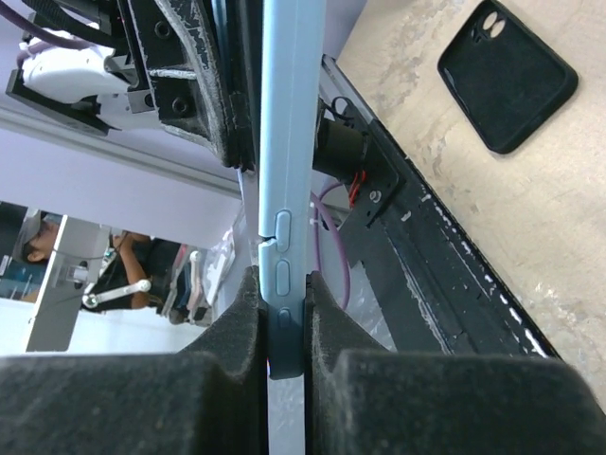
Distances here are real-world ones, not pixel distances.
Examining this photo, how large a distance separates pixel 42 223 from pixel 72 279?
0.630 meters

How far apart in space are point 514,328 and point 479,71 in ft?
0.746

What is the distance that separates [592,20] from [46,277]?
4.046 ft

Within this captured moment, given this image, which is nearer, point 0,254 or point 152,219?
point 152,219

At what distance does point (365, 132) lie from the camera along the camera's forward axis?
51.0 centimetres

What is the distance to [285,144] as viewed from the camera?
0.287 ft

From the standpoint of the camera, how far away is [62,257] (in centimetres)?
112.6

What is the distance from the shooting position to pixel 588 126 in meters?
0.274

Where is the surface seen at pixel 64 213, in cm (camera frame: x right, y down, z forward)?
(-54.9, -3.2, 92.9)

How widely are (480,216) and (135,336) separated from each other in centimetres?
256.8

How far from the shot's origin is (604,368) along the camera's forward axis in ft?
0.755

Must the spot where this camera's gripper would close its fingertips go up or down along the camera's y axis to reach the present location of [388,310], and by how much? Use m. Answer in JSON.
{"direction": "down", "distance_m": 0.062}

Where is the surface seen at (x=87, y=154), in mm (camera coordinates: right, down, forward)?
(-392, -133, 737)

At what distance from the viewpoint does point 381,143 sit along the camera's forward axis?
0.484 m

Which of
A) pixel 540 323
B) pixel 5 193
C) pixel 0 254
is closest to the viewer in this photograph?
pixel 540 323

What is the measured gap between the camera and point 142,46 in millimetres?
164

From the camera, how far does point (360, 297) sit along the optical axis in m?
0.445

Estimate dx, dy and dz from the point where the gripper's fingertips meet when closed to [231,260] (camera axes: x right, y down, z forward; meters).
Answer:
(-0.148, 0.052, 0.727)

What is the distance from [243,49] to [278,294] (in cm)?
6.9

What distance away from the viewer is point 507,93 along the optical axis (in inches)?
13.25

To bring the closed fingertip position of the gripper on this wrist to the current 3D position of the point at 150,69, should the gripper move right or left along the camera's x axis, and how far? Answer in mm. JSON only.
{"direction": "left", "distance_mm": 57}

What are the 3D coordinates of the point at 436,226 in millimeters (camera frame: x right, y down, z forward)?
(120, -1, 374)

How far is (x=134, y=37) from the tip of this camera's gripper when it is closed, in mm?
126

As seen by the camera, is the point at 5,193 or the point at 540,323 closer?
the point at 540,323

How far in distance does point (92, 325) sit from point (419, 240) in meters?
2.529

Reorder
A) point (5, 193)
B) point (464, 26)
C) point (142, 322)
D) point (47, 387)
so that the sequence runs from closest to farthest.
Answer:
point (47, 387) → point (464, 26) → point (5, 193) → point (142, 322)

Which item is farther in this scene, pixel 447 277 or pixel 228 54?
pixel 447 277
